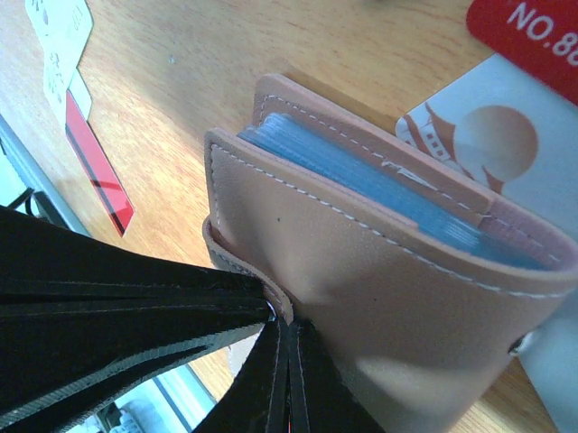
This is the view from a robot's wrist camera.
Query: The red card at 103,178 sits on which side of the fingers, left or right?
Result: Hmm, left.
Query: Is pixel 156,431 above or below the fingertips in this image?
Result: In the image, pixel 156,431 is below the fingertips.
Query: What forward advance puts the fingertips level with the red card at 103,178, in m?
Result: Close to 0.14m.
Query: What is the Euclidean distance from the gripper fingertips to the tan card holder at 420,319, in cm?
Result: Around 4cm, I'd say.
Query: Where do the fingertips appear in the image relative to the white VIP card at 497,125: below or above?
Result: In the image, the fingertips are below the white VIP card at 497,125.
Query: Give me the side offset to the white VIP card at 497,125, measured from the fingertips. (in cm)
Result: Approximately 3cm to the right.
